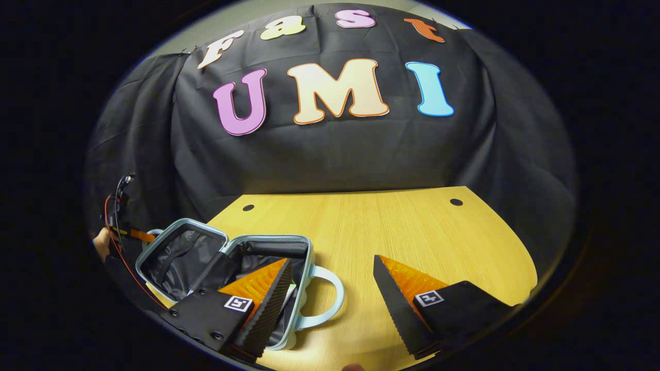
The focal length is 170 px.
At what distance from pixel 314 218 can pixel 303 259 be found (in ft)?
0.72

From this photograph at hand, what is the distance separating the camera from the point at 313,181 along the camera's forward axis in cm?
69.4

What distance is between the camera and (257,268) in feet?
1.08

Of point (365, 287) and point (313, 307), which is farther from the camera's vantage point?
point (365, 287)

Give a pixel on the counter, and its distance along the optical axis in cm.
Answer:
[392,232], 44.6 cm

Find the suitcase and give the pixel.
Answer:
(206, 263)

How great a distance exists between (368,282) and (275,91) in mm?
781

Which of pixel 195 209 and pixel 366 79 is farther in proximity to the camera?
pixel 195 209

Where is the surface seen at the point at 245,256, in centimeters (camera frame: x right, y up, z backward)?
(-23.0, -20.4, -37.0)

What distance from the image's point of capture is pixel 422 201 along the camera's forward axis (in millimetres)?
573

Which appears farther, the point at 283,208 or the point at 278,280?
the point at 283,208

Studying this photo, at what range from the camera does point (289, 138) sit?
611 millimetres

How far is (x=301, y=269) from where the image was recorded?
0.32 metres

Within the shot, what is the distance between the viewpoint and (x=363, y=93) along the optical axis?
523 millimetres

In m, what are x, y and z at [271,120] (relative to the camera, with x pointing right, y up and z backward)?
(-0.236, 0.318, -0.579)

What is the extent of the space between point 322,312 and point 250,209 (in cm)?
54.5

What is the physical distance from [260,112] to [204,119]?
0.34m

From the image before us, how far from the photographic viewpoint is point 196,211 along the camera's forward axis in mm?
749

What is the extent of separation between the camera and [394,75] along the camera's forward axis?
478mm
